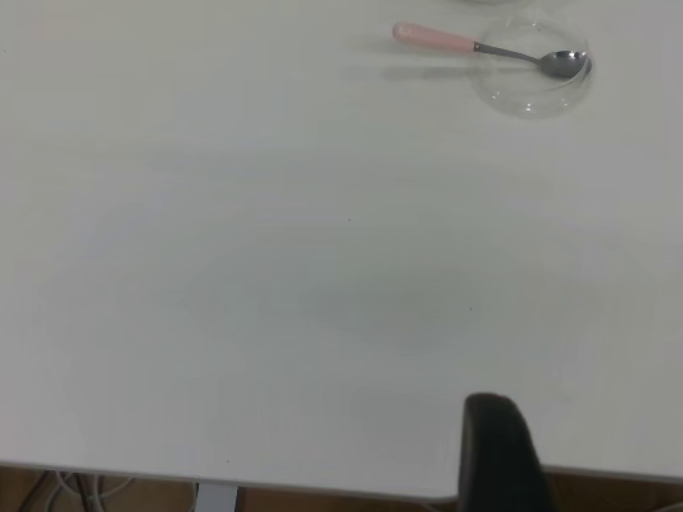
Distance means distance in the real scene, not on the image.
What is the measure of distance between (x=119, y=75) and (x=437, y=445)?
34.9 centimetres

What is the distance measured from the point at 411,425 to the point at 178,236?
0.20 m

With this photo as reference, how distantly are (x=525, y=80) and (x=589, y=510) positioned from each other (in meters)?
0.79

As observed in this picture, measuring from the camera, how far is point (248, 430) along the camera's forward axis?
1.486 ft

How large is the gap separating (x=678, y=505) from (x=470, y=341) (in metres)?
0.84

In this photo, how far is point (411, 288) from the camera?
0.49 meters

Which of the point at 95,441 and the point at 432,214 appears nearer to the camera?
the point at 95,441

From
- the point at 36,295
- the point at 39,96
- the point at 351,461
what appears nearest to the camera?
the point at 351,461

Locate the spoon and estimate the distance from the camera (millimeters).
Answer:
[434,38], 584 millimeters

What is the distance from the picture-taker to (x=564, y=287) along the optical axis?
490 millimetres

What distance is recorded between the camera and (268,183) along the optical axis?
0.53 meters

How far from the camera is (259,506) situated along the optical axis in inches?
45.79

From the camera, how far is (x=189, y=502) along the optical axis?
3.893 ft

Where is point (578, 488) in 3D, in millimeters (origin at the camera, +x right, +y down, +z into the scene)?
(350, 344, 1147)

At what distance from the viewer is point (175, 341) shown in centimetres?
47.8

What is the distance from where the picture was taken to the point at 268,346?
47.6 cm

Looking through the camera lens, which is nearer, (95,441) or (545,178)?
(95,441)

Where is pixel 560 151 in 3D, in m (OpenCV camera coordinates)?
(0.151, -0.072, 0.537)
